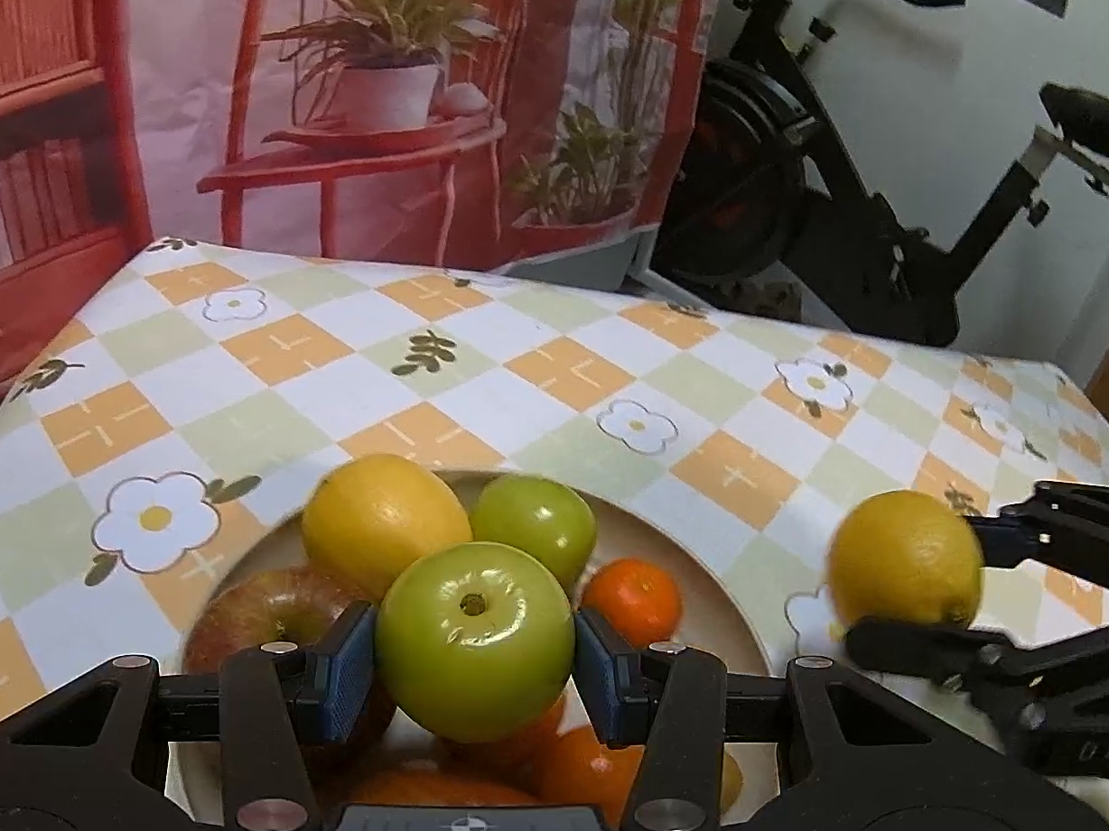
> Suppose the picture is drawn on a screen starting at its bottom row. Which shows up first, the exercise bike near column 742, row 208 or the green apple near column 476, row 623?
the green apple
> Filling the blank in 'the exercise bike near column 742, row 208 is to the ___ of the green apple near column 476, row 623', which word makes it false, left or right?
left
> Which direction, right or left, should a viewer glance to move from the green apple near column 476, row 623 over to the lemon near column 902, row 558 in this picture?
right
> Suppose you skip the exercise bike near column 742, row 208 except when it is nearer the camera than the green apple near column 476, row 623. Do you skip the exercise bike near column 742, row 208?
yes
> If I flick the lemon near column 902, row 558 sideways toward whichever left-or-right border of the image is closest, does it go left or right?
right
